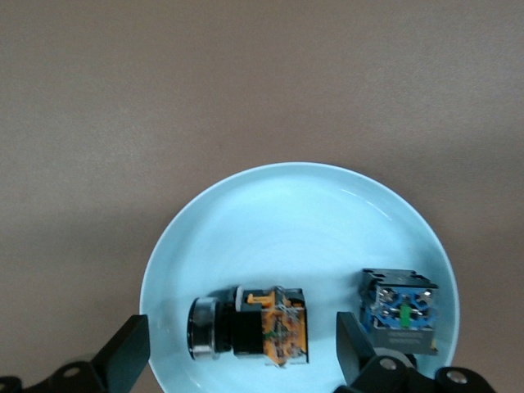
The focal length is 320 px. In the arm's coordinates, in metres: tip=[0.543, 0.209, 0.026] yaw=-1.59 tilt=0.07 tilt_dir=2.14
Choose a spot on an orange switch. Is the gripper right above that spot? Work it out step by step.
Orange switch: at (250, 325)
Spot straight below the gripper: (247, 309)
Offset right in the image: about 0.002 m
Offset up in the image: about -0.008 m
Image right, in the arm's axes = (cos(yaw), sin(yaw)) = (cos(-1.59), sin(-1.59)) = (-0.019, -1.000)
Image up, in the arm's axes = (-sin(yaw), cos(yaw)) = (1.000, -0.019)
Move = offset right * image right + offset up * image up = 0.002 * (-0.019, -1.000) + (-0.008) * (1.000, -0.019) = (-0.008, -0.002) m
Target = tip + move = (0.543, 0.209) + (-0.008, -0.002) = (0.535, 0.207) m
Length of the move = sqrt((-0.008)^2 + (-0.002)^2) = 0.008 m
Lined up (within 0.02 m)? 0.008 < 0.02, so yes
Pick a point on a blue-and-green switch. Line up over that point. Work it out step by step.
Blue-and-green switch: at (398, 310)
Spot straight below the gripper: (247, 309)
Offset right in the image: about 0.082 m
Offset up in the image: about 0.001 m
Image right, in the arm's axes = (cos(yaw), sin(yaw)) = (cos(-1.59), sin(-1.59)) = (-0.019, -1.000)
Image up, in the arm's axes = (-sin(yaw), cos(yaw)) = (1.000, -0.019)
Move = offset right * image right + offset up * image up = 0.082 * (-0.019, -1.000) + 0.001 * (1.000, -0.019) = (-0.001, -0.082) m
Target = tip + move = (0.543, 0.209) + (-0.001, -0.082) = (0.542, 0.127) m
Length of the move = sqrt((-0.001)^2 + (-0.082)^2) = 0.082 m
Lined up before the move (within 0.02 m)? 0.082 >= 0.02, so no
